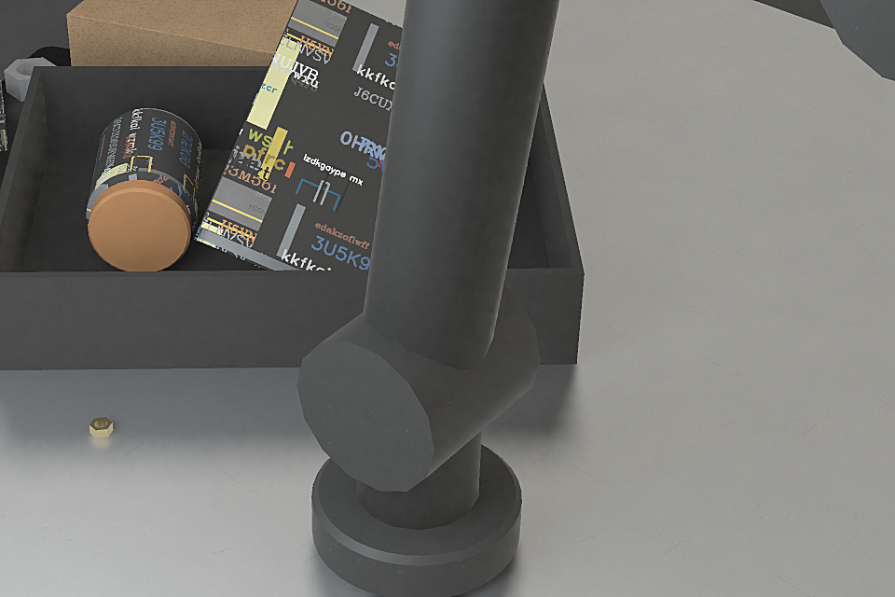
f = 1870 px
Range to the nut at (101, 427) in m? Just the number. -> 1.2
Compute the norm of the vector from the nut at (101, 427) to the jar at (144, 190). I need it in m. Just the number. -> 0.2
Who's farther from the camera here, the spot at (247, 74) or the spot at (401, 474)? -> spot at (247, 74)
